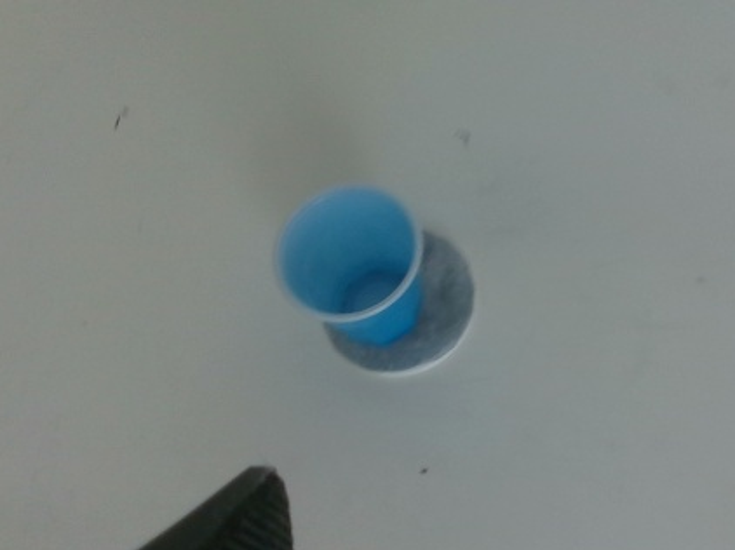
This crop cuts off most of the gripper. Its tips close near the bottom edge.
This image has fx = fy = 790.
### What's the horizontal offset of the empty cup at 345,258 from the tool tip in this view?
0.084 metres left

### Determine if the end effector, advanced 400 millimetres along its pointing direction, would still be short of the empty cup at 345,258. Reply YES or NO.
NO

